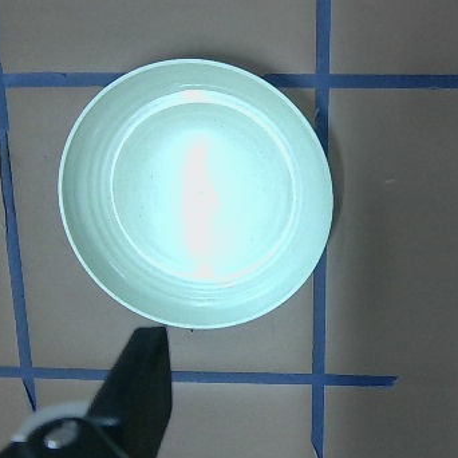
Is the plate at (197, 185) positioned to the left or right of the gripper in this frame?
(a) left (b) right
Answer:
(a) left
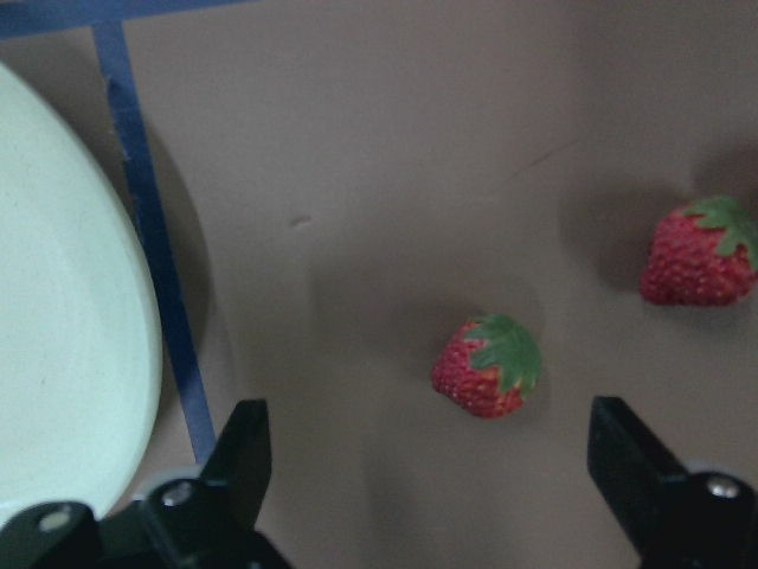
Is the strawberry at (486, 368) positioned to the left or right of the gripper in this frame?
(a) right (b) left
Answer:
(a) right
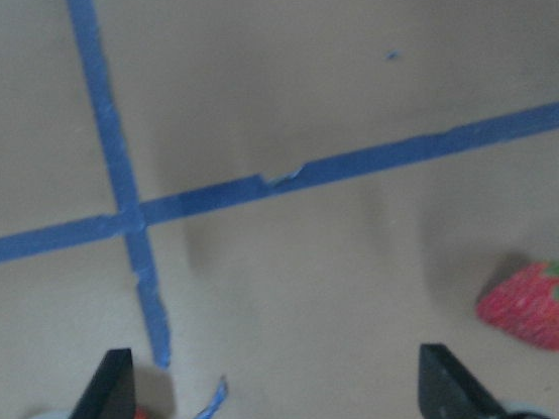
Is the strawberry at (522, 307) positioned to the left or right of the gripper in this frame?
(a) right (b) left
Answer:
(a) right
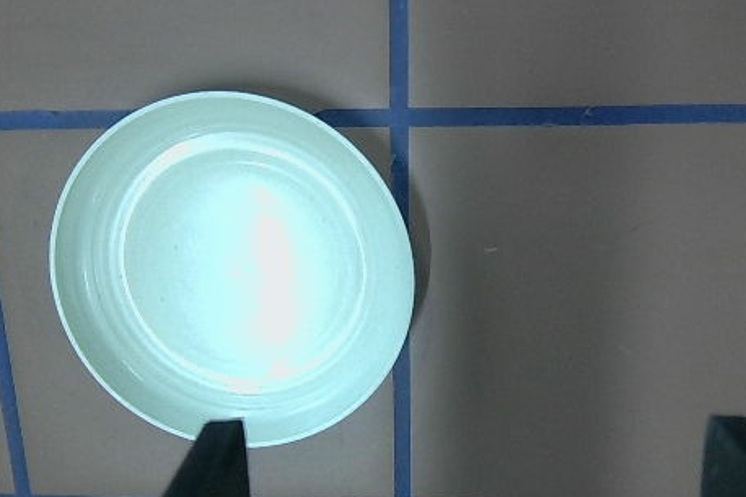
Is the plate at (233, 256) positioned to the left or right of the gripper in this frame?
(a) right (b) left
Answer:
(b) left
